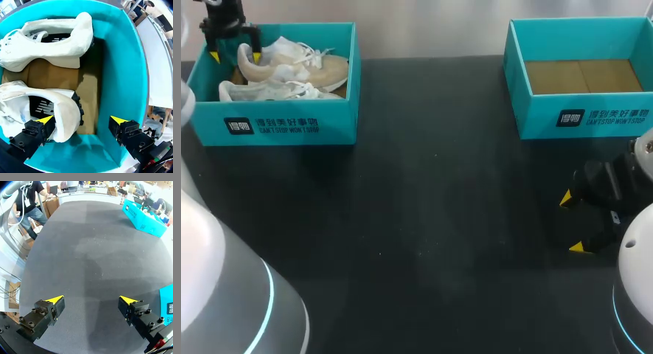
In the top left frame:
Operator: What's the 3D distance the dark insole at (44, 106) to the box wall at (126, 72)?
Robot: 16.3 cm
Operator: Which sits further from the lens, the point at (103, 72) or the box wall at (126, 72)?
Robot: The point at (103, 72)
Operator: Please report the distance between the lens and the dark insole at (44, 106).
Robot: 13.6 cm
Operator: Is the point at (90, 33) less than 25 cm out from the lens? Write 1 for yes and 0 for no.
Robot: 1
